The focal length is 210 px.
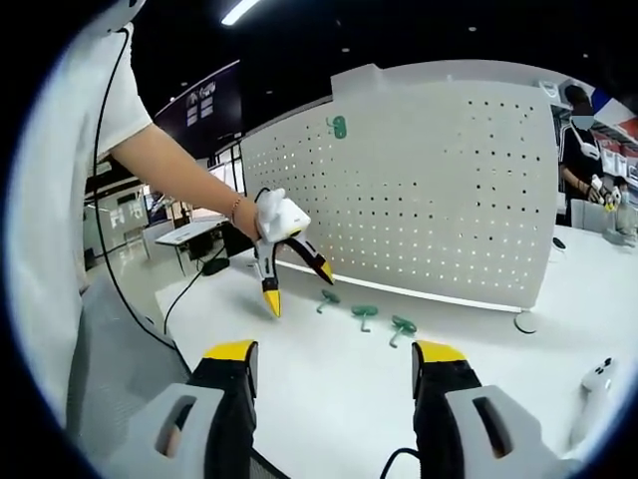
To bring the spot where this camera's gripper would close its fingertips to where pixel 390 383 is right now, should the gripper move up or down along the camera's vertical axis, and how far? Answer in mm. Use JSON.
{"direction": "down", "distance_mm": 109}

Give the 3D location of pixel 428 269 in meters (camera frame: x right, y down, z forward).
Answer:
(0.169, 0.043, 0.339)

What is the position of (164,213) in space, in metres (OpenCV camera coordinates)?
(-3.939, -0.765, 3.819)

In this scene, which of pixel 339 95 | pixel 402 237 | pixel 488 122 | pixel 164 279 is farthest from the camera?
pixel 339 95

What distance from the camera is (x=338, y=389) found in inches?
8.14

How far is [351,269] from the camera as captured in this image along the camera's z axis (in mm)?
443

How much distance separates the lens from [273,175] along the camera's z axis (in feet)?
1.60

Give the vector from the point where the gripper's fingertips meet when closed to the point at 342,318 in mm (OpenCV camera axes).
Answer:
(8, 68, 211)

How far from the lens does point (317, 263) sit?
16.03 inches

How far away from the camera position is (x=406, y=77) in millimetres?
2008

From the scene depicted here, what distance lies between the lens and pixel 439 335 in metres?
0.26

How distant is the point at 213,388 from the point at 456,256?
13.83 inches

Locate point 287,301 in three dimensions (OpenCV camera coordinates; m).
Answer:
(-0.087, 0.113, 0.405)

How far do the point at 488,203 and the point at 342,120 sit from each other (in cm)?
28.5

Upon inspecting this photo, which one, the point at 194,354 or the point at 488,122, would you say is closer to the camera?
the point at 488,122

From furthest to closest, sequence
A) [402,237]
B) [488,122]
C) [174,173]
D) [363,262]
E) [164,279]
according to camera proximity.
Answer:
[164,279]
[363,262]
[402,237]
[174,173]
[488,122]

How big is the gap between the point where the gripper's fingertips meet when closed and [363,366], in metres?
0.15

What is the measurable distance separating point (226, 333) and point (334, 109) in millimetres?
452

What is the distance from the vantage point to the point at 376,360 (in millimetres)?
243

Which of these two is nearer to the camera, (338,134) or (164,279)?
(338,134)

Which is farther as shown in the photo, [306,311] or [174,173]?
[306,311]

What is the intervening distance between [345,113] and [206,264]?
57.2 cm

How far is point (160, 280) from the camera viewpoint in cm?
201.1

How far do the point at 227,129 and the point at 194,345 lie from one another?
0.71 metres

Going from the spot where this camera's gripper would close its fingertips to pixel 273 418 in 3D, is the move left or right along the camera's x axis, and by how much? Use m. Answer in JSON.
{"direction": "left", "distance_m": 0.075}

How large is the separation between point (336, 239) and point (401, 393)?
318 mm

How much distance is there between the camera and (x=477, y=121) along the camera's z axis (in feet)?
0.69
